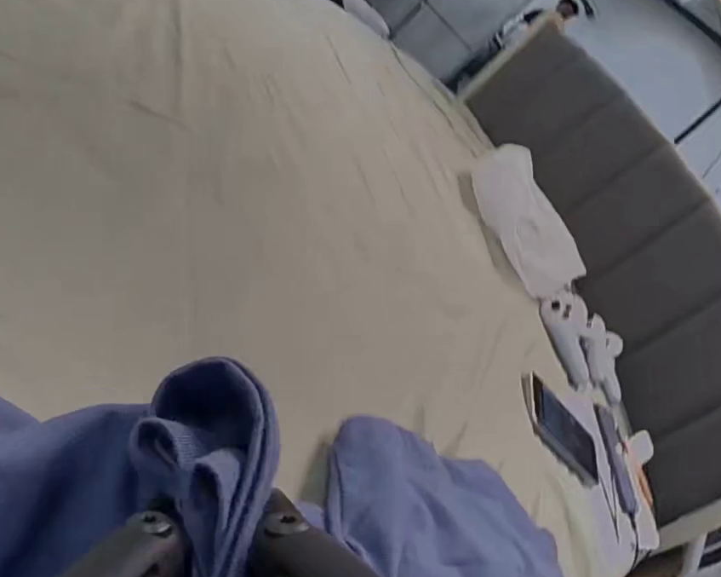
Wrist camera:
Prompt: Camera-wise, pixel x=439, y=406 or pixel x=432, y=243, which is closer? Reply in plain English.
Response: I'd say pixel x=439, y=406.

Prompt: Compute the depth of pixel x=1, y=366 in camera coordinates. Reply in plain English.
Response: Its depth is about 129 mm.

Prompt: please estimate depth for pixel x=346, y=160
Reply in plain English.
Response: It's 447 mm away.

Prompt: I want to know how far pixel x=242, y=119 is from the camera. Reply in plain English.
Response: Close to 346 mm.

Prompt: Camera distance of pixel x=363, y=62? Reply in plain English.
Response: Around 751 mm.

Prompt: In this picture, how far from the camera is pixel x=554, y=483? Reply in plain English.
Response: It's about 423 mm away.

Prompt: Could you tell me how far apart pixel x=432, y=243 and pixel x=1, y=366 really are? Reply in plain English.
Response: Around 411 mm, point to point.

